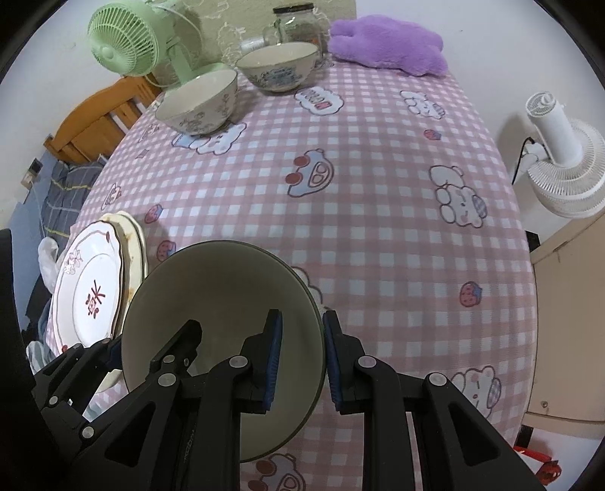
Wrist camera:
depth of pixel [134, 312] About 0.12 m from the camera.
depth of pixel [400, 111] About 0.25 m from the camera.
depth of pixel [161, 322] About 0.13 m from the camera.
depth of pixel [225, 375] About 0.07 m from the camera.
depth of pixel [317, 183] About 0.22 m from the camera.
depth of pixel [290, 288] About 0.12 m from the camera.
